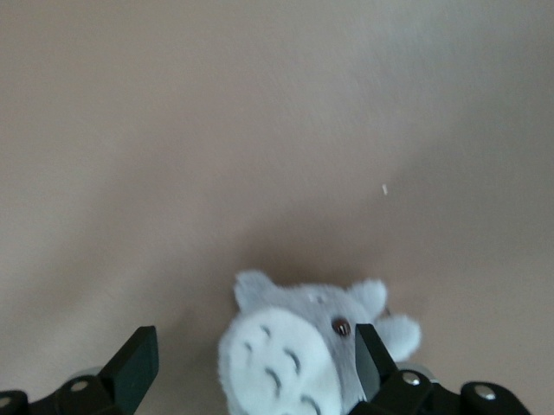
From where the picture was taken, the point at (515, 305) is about 21 cm away.
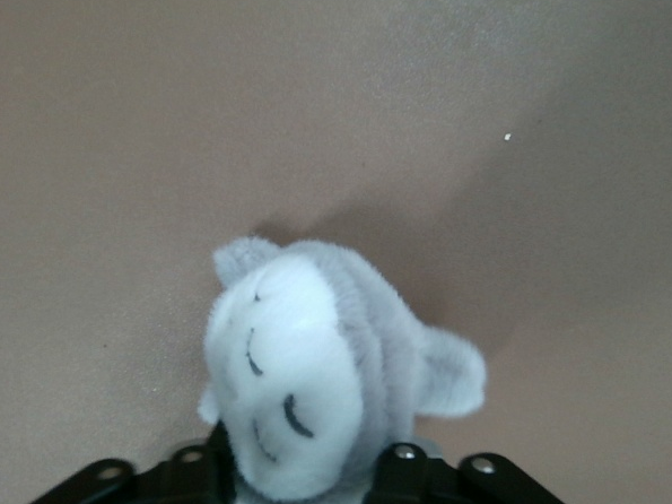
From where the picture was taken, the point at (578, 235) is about 18 cm away.
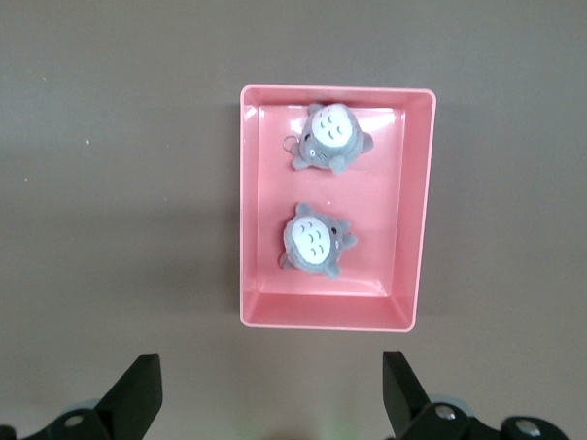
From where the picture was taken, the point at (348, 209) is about 59 cm away.
